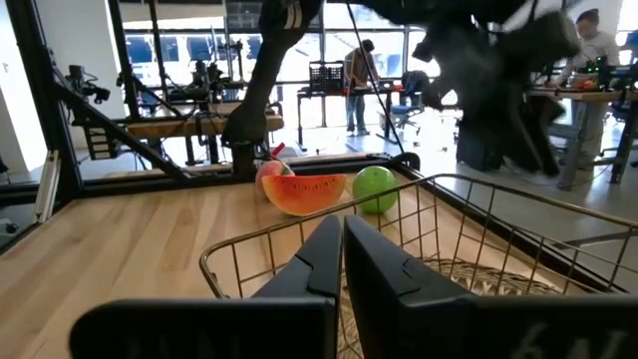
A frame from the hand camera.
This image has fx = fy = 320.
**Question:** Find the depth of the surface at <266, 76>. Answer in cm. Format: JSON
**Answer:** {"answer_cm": 63.7}

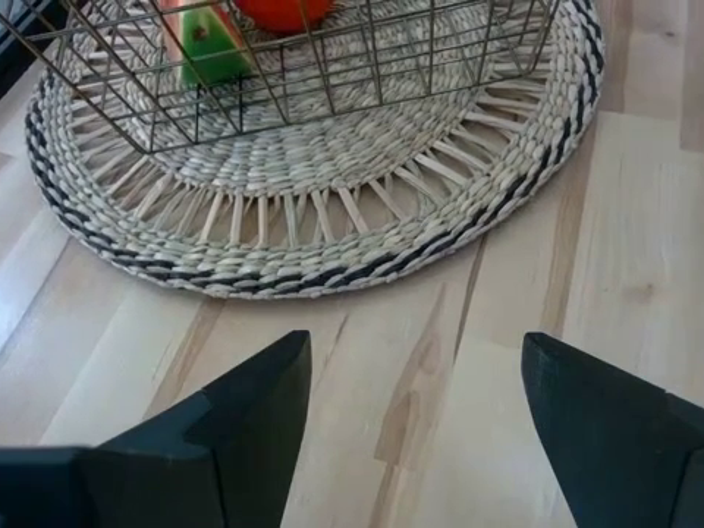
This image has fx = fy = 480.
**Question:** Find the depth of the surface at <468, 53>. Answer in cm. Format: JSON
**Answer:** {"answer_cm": 30.4}

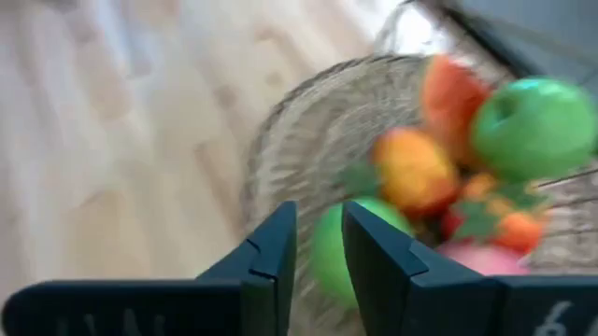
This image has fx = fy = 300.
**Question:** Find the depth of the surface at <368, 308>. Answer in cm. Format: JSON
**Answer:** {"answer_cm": 8.1}

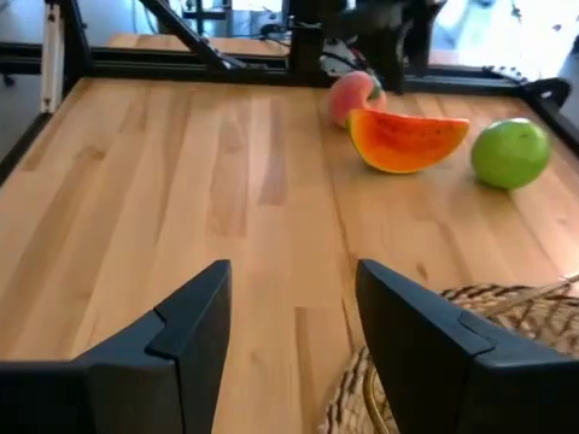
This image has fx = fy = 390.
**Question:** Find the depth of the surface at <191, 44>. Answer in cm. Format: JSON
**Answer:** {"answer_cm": 58.8}

